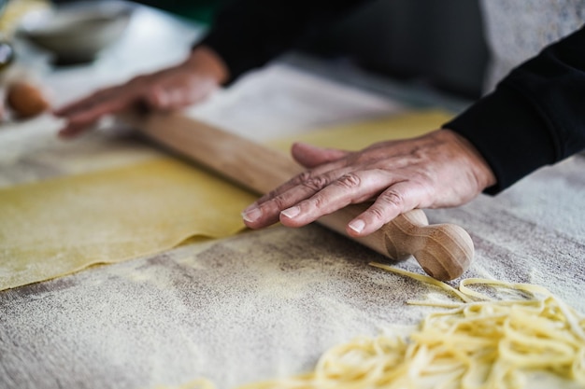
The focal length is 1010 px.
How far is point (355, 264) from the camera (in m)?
0.77
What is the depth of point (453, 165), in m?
0.77
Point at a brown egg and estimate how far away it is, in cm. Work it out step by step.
Location: (26, 99)
Edge pixels: (7, 89), (46, 109)
Apparent span = sqrt((46 - 7)^2 + (109 - 89)^2) = 44 px
Actual span ≈ 4.9 cm
Depth = focal length * actual span / apparent span = 1010 * 4.9 / 44 = 112.5 cm
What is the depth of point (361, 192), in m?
0.76
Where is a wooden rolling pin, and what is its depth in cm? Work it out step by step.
Location: (278, 169)
Edge pixels: (126, 118), (468, 264)
Apparent span = sqrt((468 - 126)^2 + (264 - 118)^2) = 372 px
Actual span ≈ 32.1 cm
Depth = focal length * actual span / apparent span = 1010 * 32.1 / 372 = 87.2 cm
